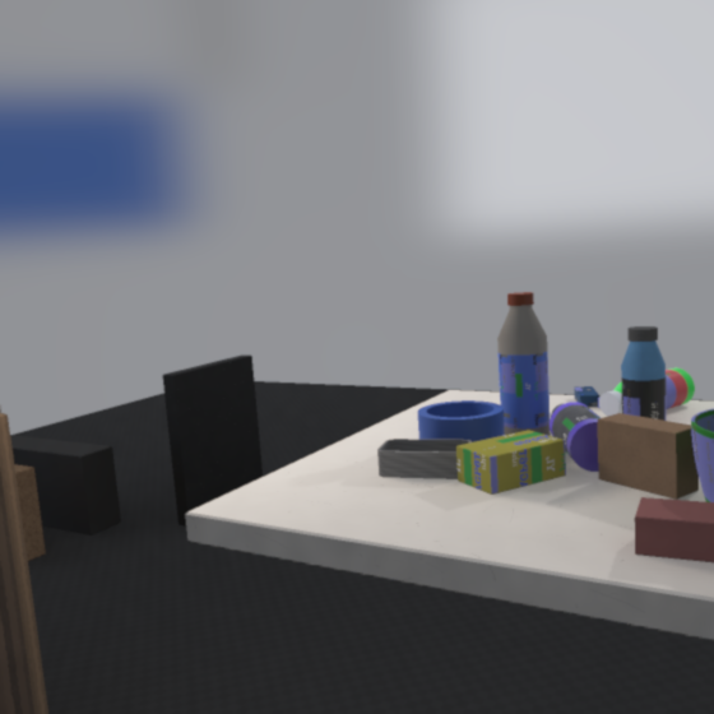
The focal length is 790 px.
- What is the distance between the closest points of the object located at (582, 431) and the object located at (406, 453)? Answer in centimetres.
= 9.2
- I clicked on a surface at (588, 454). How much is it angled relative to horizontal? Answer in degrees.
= 90
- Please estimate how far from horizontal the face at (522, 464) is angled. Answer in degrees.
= 90
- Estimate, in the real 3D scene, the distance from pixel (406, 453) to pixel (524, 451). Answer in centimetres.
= 12.2
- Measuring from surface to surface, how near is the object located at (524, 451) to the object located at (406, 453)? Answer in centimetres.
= 0.4
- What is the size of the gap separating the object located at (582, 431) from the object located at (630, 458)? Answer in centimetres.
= 0.6
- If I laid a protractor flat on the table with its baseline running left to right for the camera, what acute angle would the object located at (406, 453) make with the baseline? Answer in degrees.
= 18
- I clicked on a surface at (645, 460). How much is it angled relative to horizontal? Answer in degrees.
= 90
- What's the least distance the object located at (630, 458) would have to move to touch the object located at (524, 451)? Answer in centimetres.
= 3.2
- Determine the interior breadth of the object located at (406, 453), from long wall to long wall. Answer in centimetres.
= 4.5
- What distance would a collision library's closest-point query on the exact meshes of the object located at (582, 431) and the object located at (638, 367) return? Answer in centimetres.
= 2.5
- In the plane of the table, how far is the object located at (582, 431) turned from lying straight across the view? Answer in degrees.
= 88
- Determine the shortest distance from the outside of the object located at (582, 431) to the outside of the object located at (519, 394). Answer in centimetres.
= 0.5
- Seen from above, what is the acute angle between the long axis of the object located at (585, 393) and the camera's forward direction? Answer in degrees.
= 8
